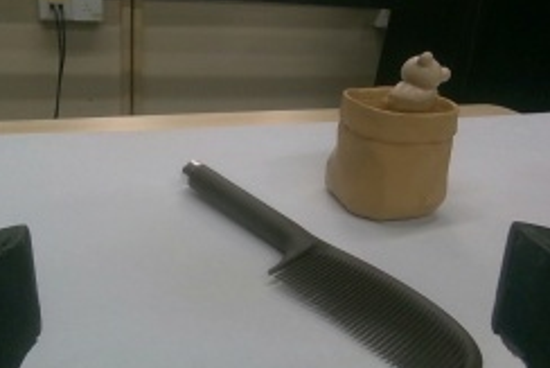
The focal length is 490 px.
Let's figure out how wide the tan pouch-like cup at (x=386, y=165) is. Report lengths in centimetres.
Edge to edge, the tan pouch-like cup at (x=386, y=165) spans 7.5 centimetres.

